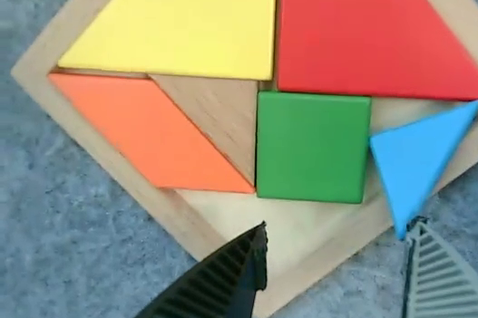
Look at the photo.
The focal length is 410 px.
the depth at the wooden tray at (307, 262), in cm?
It's 14.5 centimeters away.
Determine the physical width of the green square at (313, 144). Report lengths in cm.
Something like 3.6 centimeters.
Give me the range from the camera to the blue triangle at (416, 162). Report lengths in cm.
About 12.5 centimeters.
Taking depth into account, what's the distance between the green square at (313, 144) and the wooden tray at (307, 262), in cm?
Estimated: 4.3 centimeters.
